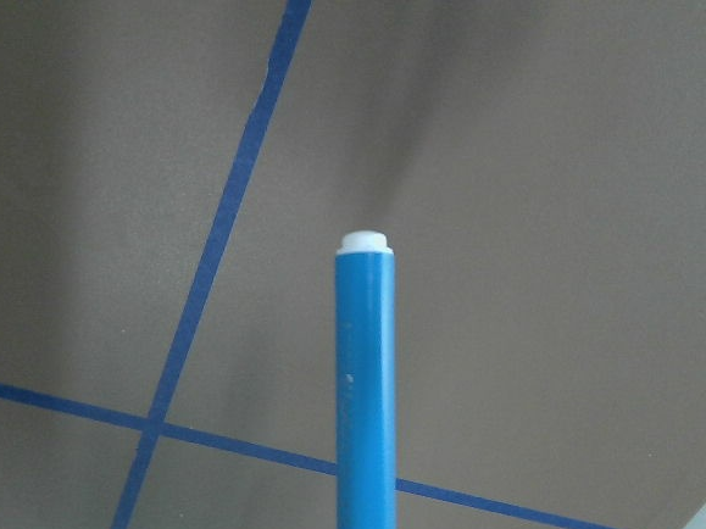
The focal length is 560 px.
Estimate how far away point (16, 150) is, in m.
0.26
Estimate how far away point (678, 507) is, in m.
0.42
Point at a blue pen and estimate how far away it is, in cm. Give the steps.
Pixel: (362, 261)
Edge pixels: (336, 408), (393, 408)
Span in the image = 393 - 336 = 57 px
Physical span ≈ 1.3 cm
Distance = focal length · physical span / span in the image = 560 · 1.3 / 57 = 12.8 cm
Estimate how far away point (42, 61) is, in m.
0.25
